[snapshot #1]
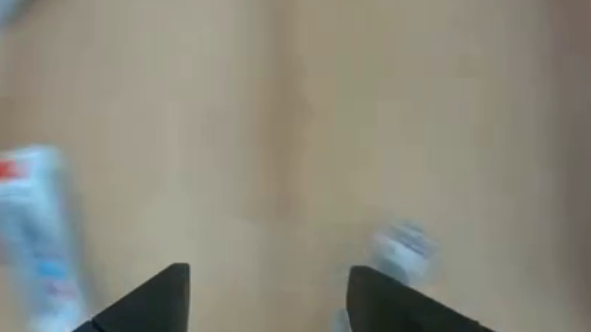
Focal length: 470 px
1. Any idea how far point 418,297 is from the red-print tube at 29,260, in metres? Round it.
About 0.15 meters.
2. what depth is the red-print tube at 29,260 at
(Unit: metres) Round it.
About 0.17 meters.
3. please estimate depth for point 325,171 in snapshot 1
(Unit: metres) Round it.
About 0.21 meters.
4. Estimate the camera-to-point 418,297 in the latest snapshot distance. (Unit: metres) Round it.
About 0.09 meters.
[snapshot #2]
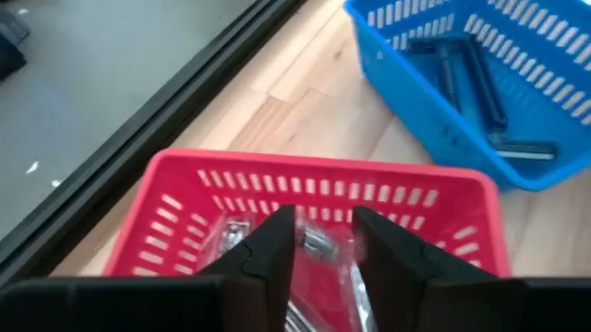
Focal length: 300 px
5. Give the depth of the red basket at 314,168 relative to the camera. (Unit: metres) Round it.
About 0.13 meters.
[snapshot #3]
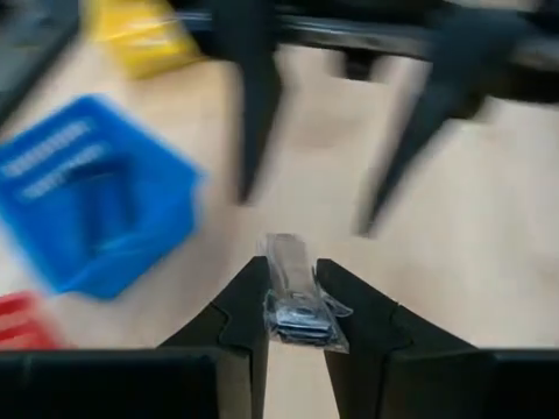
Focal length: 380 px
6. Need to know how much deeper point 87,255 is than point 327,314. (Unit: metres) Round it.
About 0.19 meters.
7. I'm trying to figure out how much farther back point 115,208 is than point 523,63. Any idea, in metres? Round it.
About 0.17 meters.
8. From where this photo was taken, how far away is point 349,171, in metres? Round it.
About 0.31 meters.
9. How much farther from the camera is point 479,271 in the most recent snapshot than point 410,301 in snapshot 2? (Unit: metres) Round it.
0.19 meters.
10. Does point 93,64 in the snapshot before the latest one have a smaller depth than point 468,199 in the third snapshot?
No.
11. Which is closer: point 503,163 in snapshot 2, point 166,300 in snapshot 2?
Point 166,300 in snapshot 2.
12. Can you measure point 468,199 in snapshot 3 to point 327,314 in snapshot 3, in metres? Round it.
About 0.25 meters.
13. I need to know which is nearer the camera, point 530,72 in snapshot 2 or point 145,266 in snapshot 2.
Point 145,266 in snapshot 2.
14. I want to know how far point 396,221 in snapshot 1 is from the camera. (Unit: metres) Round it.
About 0.20 meters.
